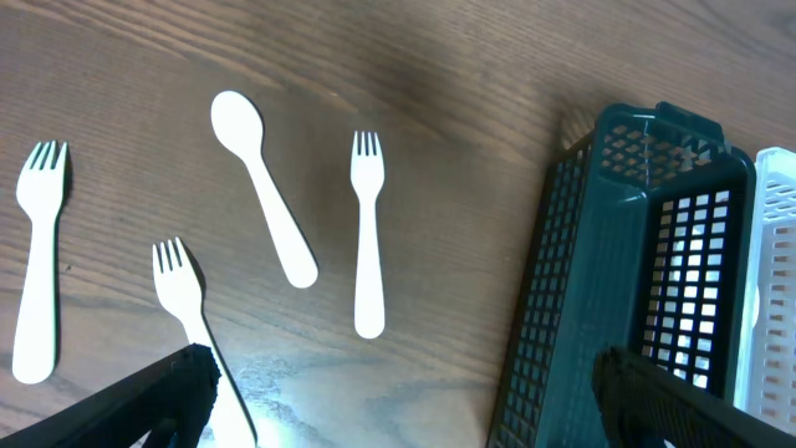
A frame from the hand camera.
Suppose the black basket at (x=637, y=266) gets nudged to the left in the picture; would it end up more centred? yes
Where should a text box go to avoid covering the white basket at (x=766, y=355), left or right? left
